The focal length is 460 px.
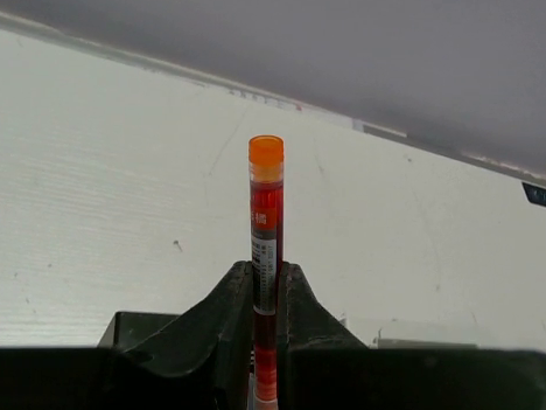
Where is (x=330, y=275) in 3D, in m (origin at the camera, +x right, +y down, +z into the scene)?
(0.051, 0.062, 0.402)

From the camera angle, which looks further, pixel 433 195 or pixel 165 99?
pixel 433 195

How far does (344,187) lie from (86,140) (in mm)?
242

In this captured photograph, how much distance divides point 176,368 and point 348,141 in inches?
17.82

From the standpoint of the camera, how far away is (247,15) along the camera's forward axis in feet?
1.39

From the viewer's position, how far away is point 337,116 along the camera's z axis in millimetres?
528

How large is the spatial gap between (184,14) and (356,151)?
218 millimetres

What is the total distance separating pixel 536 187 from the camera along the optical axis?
636 millimetres

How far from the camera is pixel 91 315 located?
30.0cm

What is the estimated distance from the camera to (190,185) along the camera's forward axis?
38.4 centimetres

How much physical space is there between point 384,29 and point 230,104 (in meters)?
0.16

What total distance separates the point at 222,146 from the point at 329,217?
12.0 centimetres

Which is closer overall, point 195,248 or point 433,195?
point 195,248

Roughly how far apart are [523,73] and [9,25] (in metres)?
0.51

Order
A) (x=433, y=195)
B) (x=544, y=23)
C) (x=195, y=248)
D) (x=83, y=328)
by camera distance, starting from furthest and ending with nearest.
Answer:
(x=433, y=195) → (x=544, y=23) → (x=195, y=248) → (x=83, y=328)

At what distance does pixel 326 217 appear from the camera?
432mm

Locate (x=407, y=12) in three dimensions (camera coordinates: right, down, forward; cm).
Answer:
(12.5, -17.8, 42.6)

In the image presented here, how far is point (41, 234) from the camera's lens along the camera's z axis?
1.022ft

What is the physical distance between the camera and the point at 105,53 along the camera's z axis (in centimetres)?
41.9

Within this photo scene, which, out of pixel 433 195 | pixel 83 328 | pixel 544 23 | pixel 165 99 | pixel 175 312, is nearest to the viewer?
pixel 83 328

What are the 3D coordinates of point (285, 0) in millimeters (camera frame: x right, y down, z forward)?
(11, -180, 410)

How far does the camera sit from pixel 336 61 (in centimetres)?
47.4

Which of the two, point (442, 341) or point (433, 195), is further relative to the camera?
point (433, 195)
